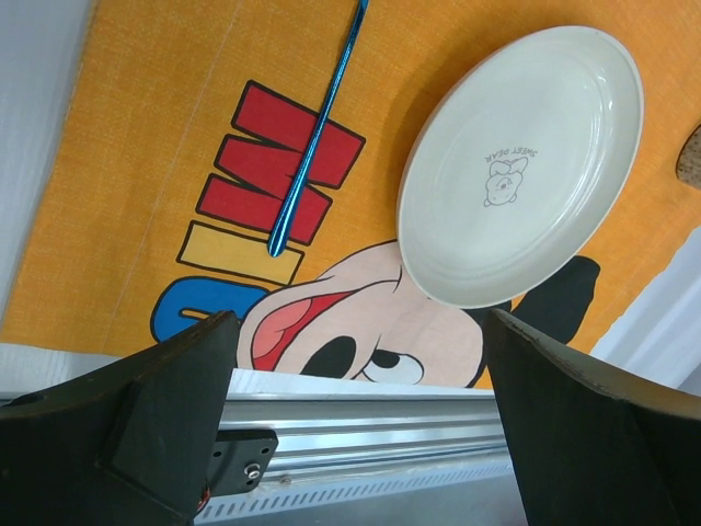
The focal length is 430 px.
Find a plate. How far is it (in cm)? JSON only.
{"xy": [520, 164], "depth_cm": 30.3}
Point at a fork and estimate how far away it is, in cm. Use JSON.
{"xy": [312, 143], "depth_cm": 23.5}
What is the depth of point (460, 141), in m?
0.27
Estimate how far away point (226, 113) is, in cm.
20.9
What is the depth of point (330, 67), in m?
0.22
